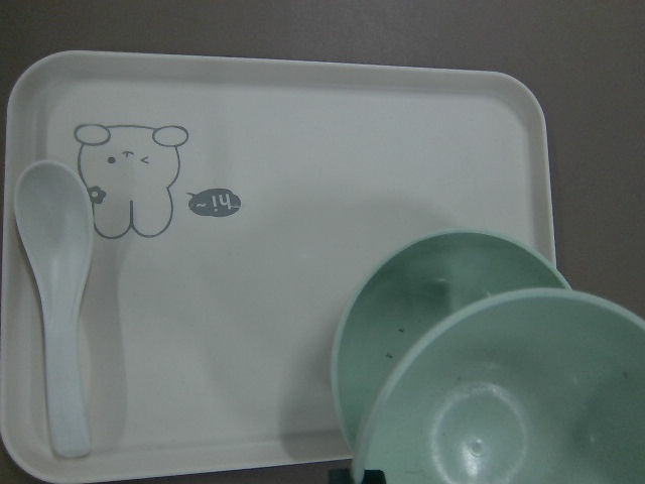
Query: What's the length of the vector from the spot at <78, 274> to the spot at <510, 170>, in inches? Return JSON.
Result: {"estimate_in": 10.2}
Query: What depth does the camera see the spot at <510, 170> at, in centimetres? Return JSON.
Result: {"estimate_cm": 29.8}
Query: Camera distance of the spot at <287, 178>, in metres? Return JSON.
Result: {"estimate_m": 0.272}
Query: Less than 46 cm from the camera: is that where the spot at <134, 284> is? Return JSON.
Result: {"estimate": true}
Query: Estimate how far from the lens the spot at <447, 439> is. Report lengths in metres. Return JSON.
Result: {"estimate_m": 0.201}
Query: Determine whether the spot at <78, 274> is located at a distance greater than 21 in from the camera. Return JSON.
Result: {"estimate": false}
